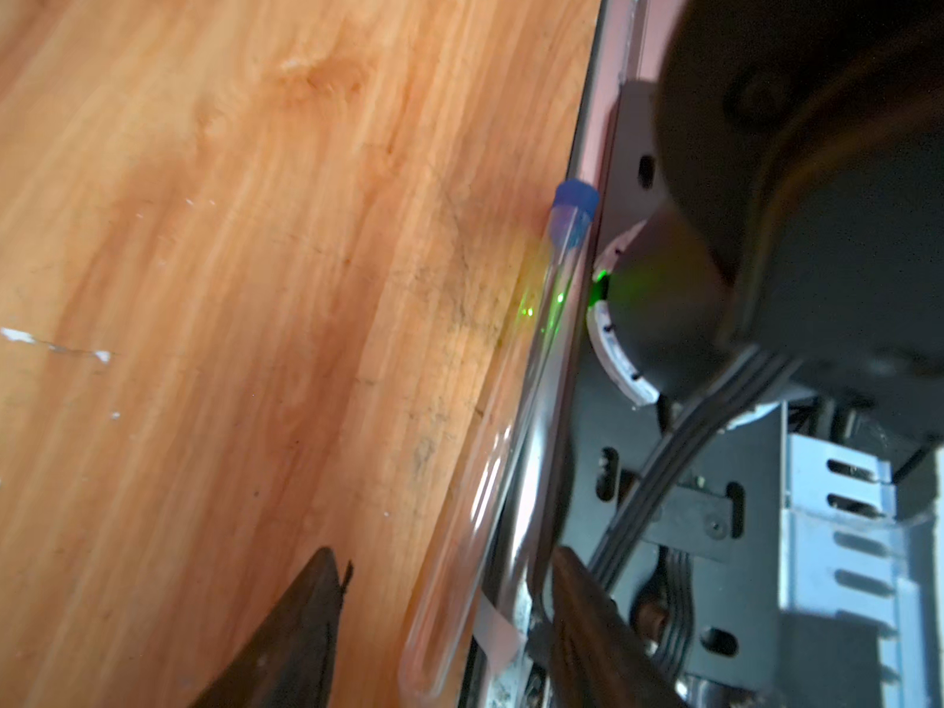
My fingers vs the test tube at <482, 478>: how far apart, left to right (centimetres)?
Right by 1.2 cm.
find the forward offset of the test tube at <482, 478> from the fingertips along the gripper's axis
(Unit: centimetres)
About 3.6 cm.
